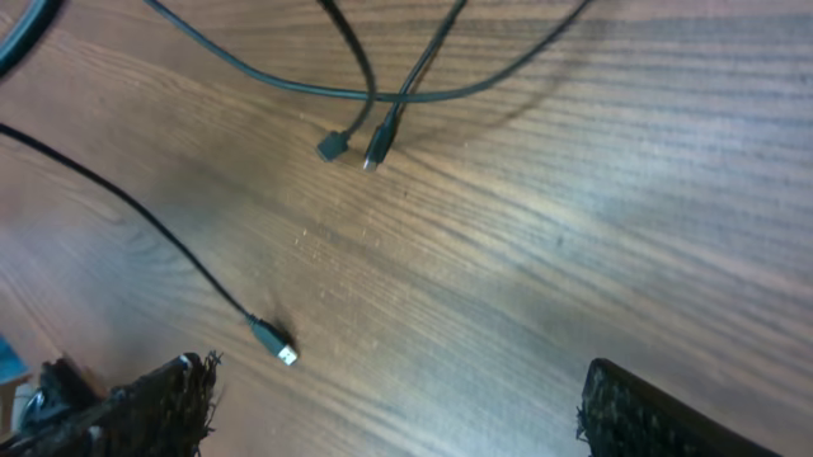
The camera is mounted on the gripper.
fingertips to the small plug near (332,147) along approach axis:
0.224 m.
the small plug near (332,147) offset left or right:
0.053 m left.
